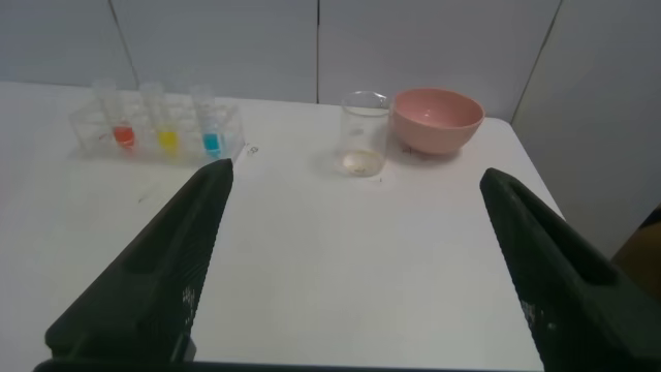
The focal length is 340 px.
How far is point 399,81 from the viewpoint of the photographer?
2.151 feet

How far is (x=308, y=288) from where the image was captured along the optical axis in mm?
369

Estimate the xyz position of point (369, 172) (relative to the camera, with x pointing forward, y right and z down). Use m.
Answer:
(0.520, 0.064, -0.027)

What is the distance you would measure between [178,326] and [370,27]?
0.621 m

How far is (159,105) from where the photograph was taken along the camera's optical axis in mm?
507

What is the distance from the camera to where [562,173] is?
0.736 m

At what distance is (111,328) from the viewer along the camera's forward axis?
6.2 cm

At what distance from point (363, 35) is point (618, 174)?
627 millimetres

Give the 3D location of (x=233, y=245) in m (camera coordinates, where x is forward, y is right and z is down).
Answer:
(0.414, -0.116, 0.069)

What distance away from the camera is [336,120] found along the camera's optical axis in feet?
2.141

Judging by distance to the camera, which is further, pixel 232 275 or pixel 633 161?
pixel 633 161

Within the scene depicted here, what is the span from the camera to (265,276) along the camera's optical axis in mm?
380

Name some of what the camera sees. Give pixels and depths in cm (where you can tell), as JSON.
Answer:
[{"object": "rack", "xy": [155, 126], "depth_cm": 51.9}, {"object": "beaker", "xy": [364, 133]}]

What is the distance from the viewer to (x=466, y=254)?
409 millimetres

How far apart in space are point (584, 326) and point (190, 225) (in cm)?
9.4

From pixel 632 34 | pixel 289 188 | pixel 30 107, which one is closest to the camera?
pixel 289 188

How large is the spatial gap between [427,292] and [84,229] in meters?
0.430

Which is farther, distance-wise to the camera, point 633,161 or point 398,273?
point 633,161
